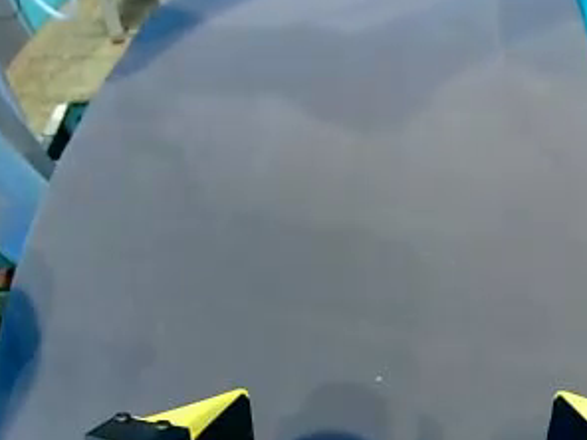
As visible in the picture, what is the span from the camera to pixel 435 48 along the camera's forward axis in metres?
0.455

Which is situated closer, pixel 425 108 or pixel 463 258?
pixel 463 258

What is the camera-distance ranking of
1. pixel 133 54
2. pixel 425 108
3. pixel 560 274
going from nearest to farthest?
pixel 560 274 < pixel 425 108 < pixel 133 54

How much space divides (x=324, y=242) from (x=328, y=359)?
0.330 feet

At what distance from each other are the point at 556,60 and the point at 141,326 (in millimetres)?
565

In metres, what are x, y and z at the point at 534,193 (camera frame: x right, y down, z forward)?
(0.231, -0.029, 0.357)

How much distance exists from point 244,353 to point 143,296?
111 millimetres

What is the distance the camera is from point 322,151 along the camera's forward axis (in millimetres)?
404

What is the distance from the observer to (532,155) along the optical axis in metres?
0.376

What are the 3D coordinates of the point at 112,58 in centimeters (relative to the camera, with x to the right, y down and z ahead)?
(-87.1, -72.7, 169.7)

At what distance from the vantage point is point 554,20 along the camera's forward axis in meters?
0.474

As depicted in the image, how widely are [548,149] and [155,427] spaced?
1.428 ft

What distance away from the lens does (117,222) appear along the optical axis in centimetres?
40.0

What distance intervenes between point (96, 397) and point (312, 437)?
7.90 inches

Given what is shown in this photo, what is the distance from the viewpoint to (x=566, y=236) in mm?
333

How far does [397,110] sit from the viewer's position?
16.43 inches

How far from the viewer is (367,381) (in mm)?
306

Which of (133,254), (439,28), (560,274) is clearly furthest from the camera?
(439,28)

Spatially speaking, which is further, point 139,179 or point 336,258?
point 139,179

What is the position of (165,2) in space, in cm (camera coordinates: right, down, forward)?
(-21.5, -32.8, 56.3)

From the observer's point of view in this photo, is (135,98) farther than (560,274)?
Yes

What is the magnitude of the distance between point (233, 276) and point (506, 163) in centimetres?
28.5

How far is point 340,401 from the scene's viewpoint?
11.91 inches
